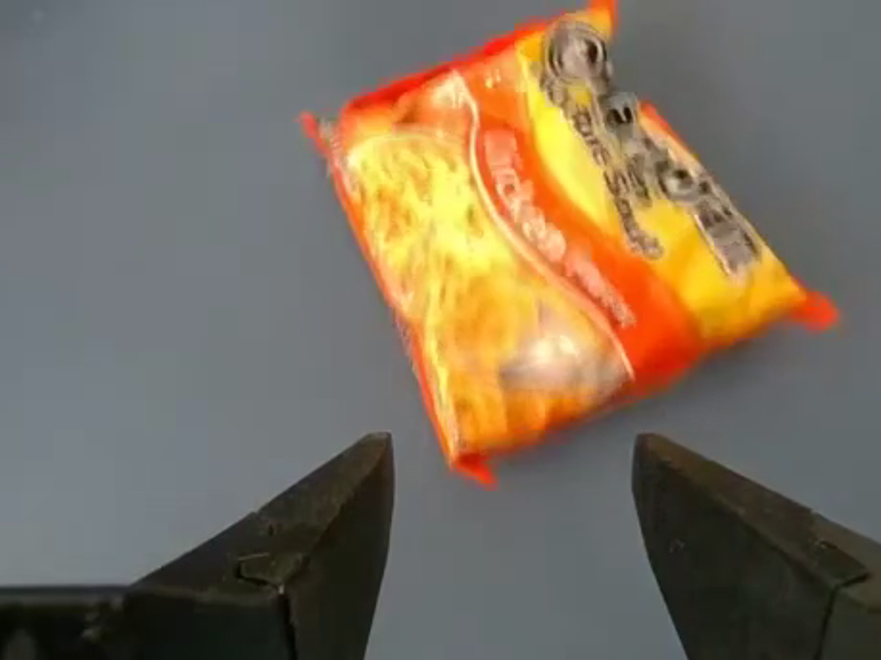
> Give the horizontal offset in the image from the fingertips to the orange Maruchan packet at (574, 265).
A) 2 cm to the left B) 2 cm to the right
B)
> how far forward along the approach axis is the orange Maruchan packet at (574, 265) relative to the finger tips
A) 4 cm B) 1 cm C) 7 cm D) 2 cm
C)
